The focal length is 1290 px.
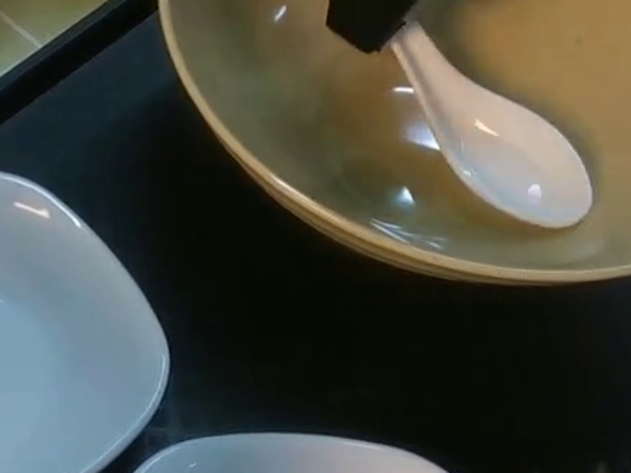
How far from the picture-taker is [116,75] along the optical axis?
0.520 meters

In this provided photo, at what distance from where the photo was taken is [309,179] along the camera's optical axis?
49.5 cm

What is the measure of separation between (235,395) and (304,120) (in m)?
0.124

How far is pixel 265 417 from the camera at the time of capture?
1.451 ft

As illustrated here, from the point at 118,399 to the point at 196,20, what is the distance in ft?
0.459

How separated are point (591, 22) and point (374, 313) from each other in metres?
0.145

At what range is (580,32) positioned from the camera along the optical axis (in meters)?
0.526

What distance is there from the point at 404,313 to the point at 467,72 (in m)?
0.115

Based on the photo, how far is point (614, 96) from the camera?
1.682 ft

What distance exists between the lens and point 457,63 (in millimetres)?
540

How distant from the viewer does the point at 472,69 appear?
539 millimetres

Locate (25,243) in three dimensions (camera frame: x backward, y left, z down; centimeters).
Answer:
(-45.0, 10.2, 0.2)

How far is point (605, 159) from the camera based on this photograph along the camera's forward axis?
0.504m

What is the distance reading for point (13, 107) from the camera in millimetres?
503

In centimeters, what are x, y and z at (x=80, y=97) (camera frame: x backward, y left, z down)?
(-50.9, 9.3, -5.6)

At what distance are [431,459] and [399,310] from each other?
0.059 m

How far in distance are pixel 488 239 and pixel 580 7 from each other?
0.332 feet

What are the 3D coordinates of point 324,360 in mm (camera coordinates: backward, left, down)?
(-460, -3, 44)
